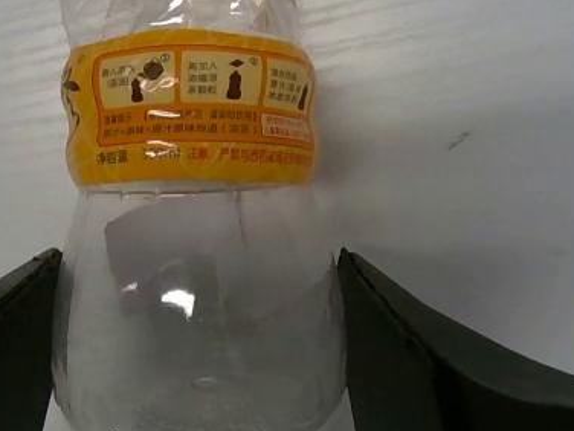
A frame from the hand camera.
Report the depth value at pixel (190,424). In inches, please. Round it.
5 in

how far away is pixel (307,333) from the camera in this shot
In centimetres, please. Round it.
13 cm

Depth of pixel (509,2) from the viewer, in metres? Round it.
0.16 m

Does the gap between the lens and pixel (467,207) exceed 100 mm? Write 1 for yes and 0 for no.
1

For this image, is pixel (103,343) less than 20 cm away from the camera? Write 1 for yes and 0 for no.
1

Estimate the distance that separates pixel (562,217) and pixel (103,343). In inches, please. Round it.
5 in

